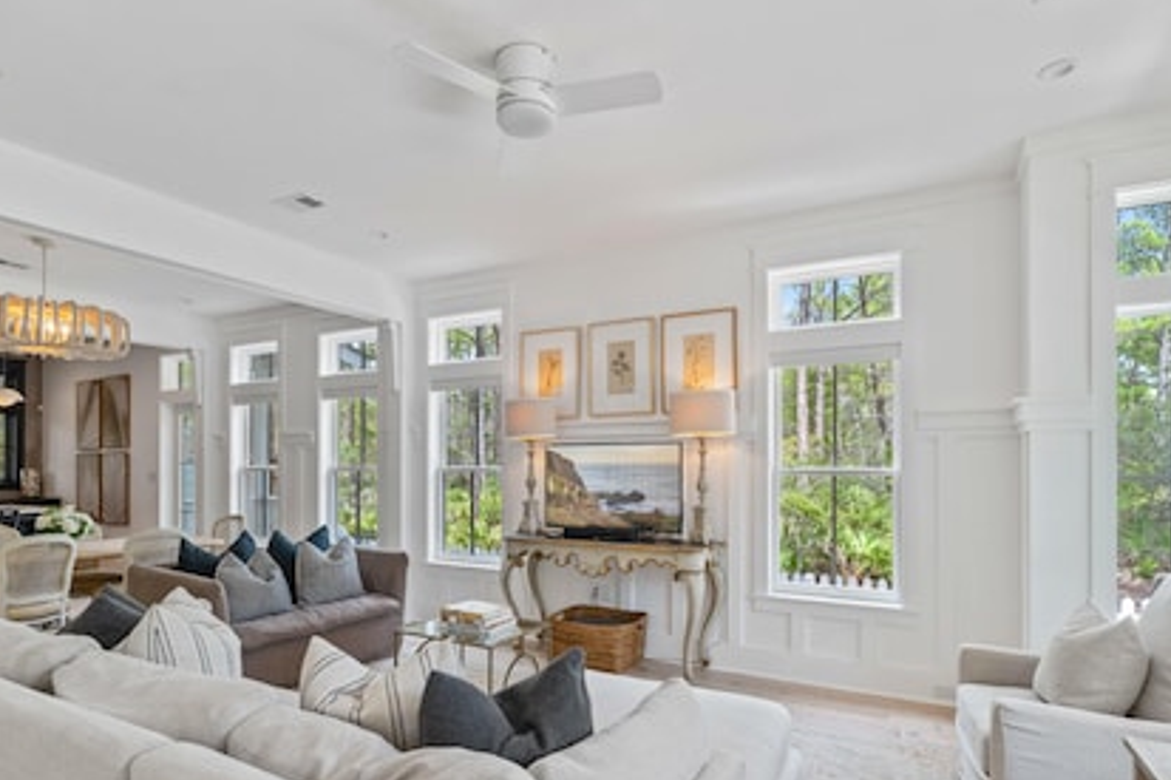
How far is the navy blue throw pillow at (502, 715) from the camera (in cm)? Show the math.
Edges: (418, 730), (591, 702)
Physical size ≈ 37.6 cm
Size in pixels = √((591 − 418)² + (730 − 702)²) = 175 px
Focal length ≈ 710 px
Depth = focal length × physical size ÷ size in pixels = 710 × 37.6 ÷ 175 = 152.5 cm
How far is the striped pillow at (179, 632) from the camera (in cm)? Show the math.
Edges: (127, 636), (242, 675)
Physical size ≈ 37.3 cm
Size in pixels = √((242 − 127)² + (675 − 636)²) = 121 px
Depth = focal length × physical size ÷ size in pixels = 710 × 37.3 ÷ 121 = 218.9 cm
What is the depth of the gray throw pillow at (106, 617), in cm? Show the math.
Edges: (119, 588), (75, 635)
Physical size ≈ 21.2 cm
Size in pixels = √((119 − 75)² + (635 − 588)²) = 64 px
Depth = focal length × physical size ÷ size in pixels = 710 × 21.2 ÷ 64 = 235.2 cm
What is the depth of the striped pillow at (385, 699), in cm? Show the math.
Edges: (300, 669), (454, 671)
Physical size ≈ 36.3 cm
Size in pixels = √((454 − 300)² + (671 − 669)²) = 154 px
Depth = focal length × physical size ÷ size in pixels = 710 × 36.3 ÷ 154 = 167.4 cm
